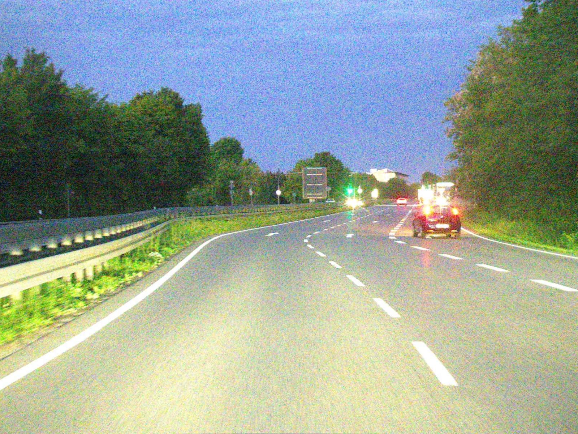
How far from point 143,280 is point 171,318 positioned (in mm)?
7324

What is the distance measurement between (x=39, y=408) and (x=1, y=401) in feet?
1.46

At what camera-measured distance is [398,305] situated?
18.9 metres

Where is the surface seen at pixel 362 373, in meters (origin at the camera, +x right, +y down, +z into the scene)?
(0.67, 1.41, 11.31)

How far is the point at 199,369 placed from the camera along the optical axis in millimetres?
11314

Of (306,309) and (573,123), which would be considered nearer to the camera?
(306,309)

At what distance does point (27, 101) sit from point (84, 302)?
53321 mm

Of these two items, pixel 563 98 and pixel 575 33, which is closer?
pixel 563 98

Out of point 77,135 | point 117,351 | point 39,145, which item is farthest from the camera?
point 77,135

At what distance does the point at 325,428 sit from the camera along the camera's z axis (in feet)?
27.9

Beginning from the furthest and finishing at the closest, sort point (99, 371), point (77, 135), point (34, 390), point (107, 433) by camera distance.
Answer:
1. point (77, 135)
2. point (99, 371)
3. point (34, 390)
4. point (107, 433)

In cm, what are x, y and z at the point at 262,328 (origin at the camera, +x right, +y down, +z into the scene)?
(-32, 134, 1488)

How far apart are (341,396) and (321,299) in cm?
988

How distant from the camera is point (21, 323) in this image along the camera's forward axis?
14.1 m

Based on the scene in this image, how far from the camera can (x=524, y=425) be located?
877 centimetres

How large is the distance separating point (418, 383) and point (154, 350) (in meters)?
3.09

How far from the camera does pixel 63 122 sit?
77984 mm

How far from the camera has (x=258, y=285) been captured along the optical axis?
22.6 metres

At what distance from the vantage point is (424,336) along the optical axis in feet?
47.7

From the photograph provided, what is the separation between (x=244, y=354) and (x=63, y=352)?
1.80m

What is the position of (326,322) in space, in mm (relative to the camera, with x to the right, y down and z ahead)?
(480, 1343, 15876)

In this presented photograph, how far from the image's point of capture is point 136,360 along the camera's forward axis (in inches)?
461

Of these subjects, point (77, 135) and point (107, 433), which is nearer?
point (107, 433)
